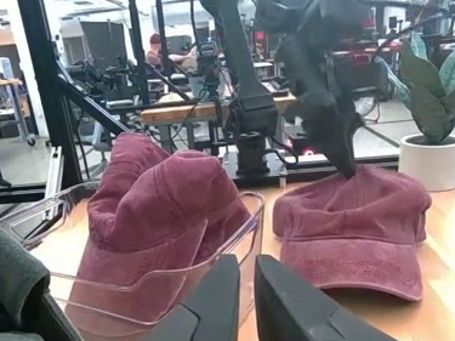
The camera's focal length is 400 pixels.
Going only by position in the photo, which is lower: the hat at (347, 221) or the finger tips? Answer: the finger tips
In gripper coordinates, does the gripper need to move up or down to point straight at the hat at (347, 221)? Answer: down
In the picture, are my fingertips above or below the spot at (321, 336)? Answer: above
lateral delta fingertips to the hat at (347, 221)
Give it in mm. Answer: 150 to the right
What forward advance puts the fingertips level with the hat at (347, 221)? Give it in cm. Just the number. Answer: 32.3
